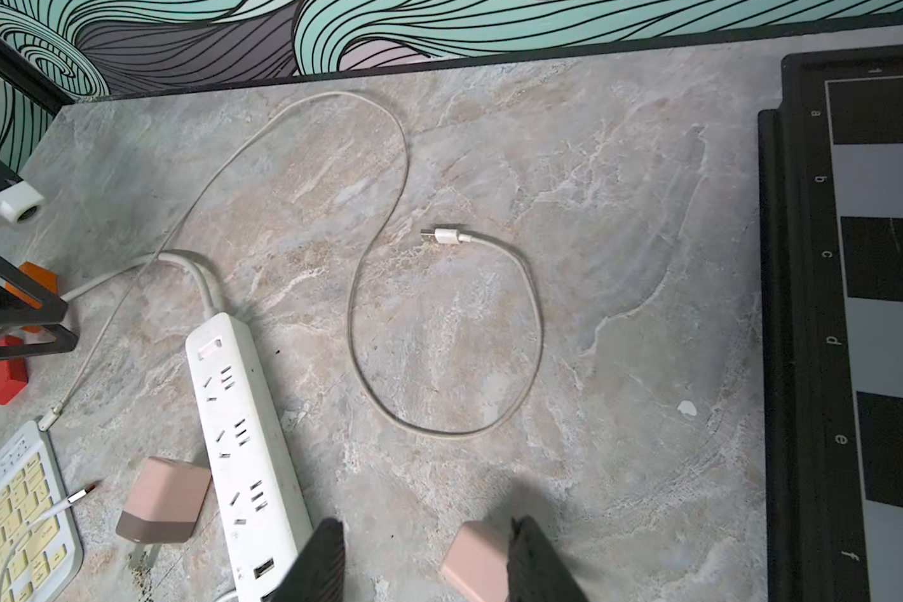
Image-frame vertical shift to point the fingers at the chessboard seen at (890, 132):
up
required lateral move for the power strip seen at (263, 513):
left
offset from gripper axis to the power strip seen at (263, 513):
9.2 cm left, 13.2 cm down
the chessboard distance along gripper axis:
15.7 cm
